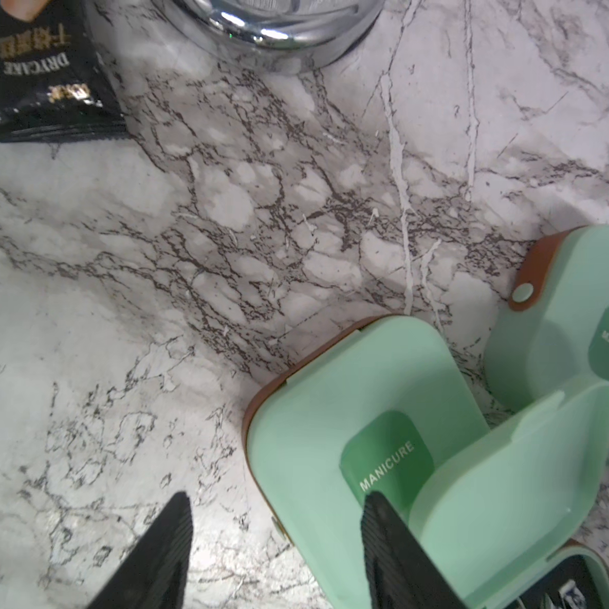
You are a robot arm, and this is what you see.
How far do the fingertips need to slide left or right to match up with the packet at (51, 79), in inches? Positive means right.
-3.4
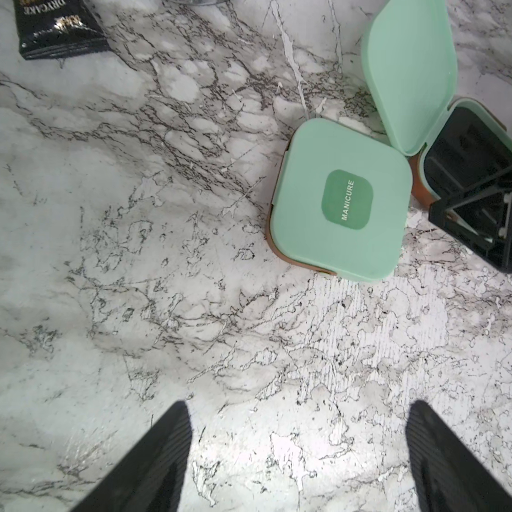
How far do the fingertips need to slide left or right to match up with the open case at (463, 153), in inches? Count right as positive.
+6.0
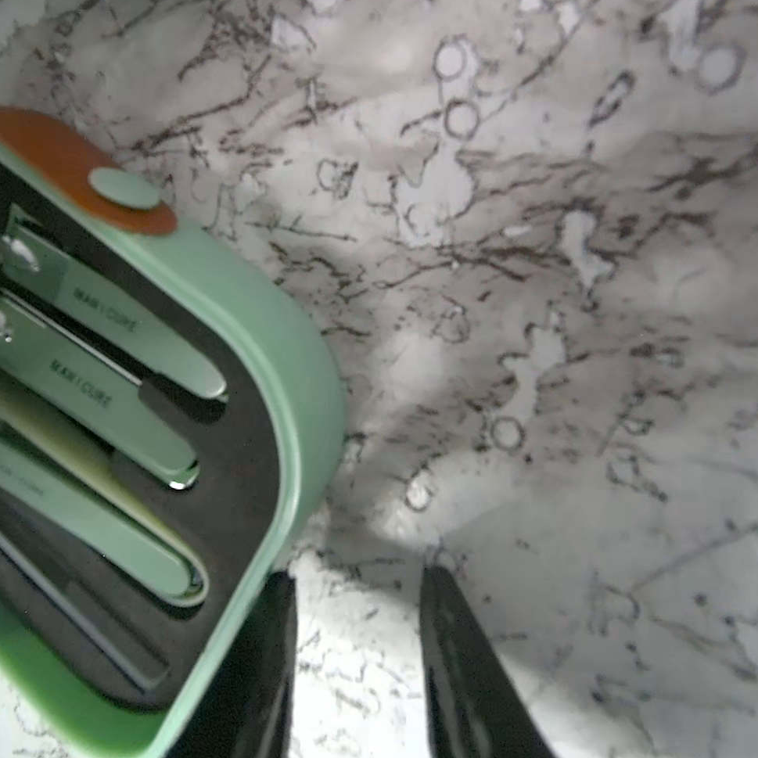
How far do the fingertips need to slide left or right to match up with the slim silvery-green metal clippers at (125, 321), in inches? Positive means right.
-1.7
